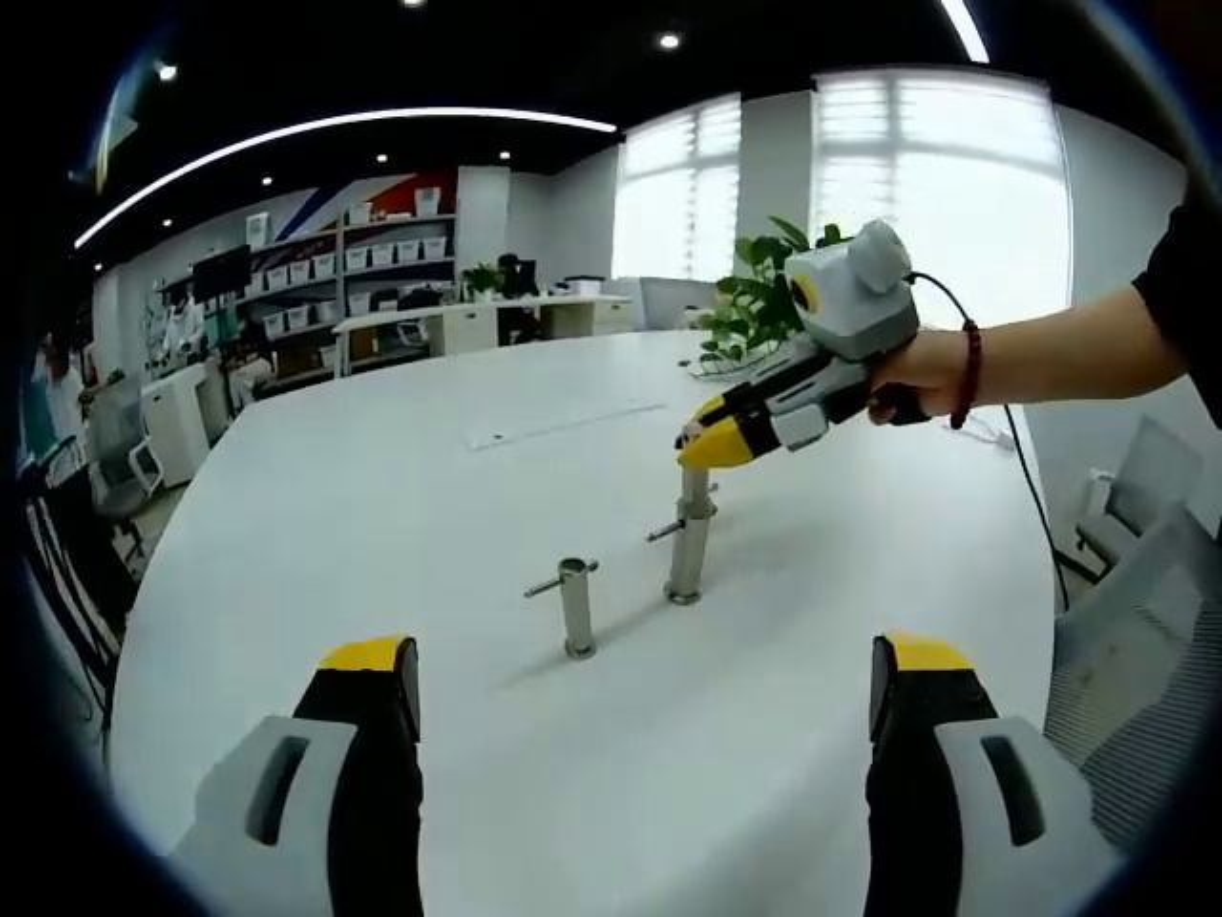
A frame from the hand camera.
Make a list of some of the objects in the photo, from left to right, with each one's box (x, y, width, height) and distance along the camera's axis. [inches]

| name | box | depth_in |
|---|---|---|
| white storage bin | [315, 300, 27, 25] | 139.9 |
| white desk | [334, 294, 298, 84] | 135.6 |
| white storage bin | [346, 246, 23, 25] | 139.2 |
| white storage bin | [395, 239, 25, 25] | 154.7 |
| white storage bin | [414, 187, 27, 29] | 150.8 |
| green potted plant | [462, 264, 42, 38] | 117.6 |
| white window blind | [613, 96, 128, 185] | 129.0 |

